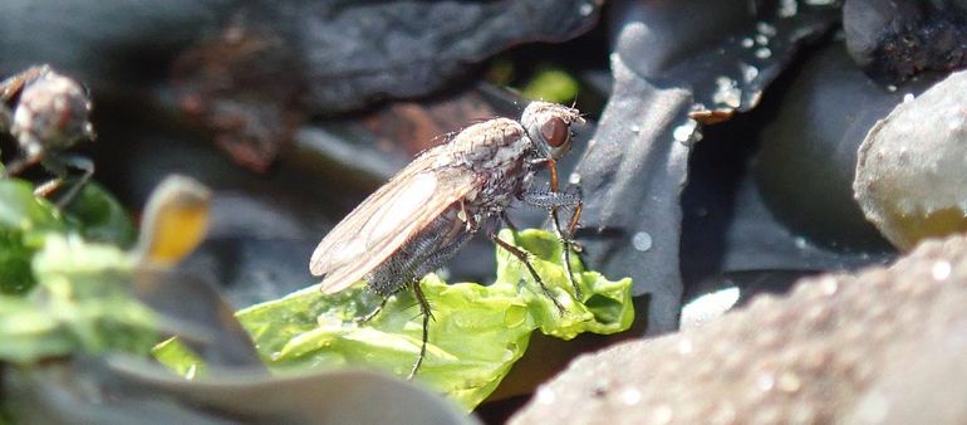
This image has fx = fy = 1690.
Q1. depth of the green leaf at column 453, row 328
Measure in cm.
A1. 4.1

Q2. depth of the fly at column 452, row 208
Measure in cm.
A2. 4.4

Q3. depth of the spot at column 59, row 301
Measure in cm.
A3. 2.9

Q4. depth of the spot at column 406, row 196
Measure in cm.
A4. 4.3

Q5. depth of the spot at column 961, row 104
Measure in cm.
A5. 3.7

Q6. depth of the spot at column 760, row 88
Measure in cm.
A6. 4.4

